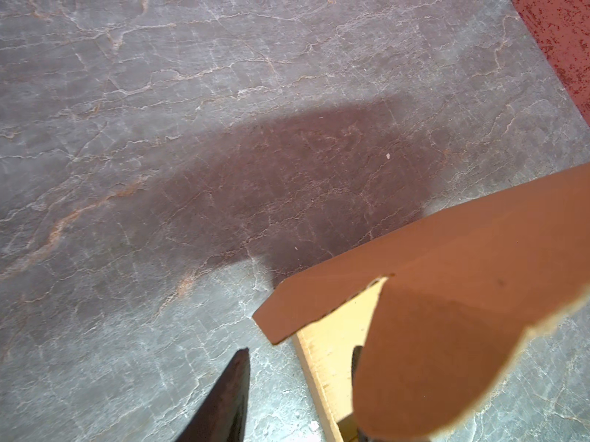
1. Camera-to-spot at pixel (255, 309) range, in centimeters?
23.4 centimetres.
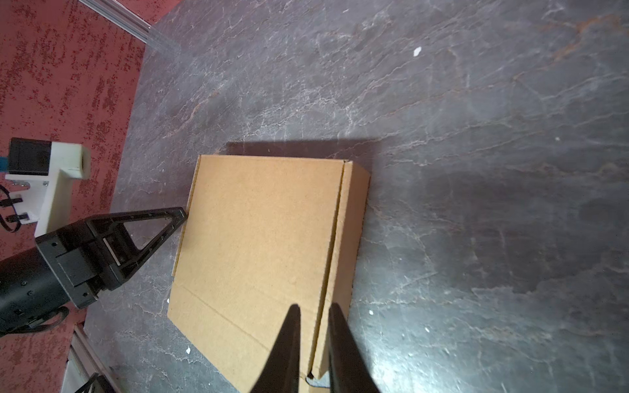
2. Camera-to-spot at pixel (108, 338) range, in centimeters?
41.4 centimetres.
